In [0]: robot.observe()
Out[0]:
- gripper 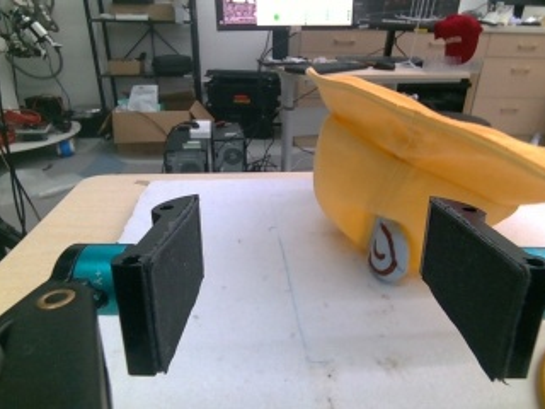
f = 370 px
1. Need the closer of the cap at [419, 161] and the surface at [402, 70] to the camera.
The cap at [419, 161], I think.
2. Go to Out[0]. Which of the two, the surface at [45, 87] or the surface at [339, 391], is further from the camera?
The surface at [45, 87] sits farther back.
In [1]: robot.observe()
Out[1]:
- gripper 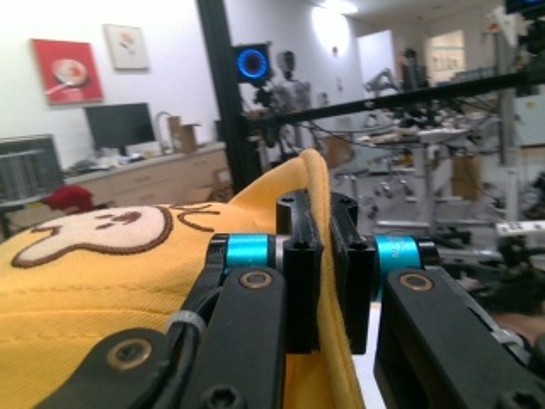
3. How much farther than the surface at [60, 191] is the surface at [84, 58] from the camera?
1.642 m, approximately.
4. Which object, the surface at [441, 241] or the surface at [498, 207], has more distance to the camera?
It would be the surface at [498, 207].
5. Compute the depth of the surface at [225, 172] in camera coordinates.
The camera is 3.268 m from the surface at [225, 172].
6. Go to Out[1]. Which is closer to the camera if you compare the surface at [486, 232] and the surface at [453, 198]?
Looks like the surface at [486, 232].
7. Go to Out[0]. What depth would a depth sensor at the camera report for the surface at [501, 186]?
It's about 0.191 m away.
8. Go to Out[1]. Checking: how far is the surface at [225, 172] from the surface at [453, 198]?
Straight line: 1.999 m.
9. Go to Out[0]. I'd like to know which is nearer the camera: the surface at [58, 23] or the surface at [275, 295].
It looks like the surface at [275, 295] is nearer.
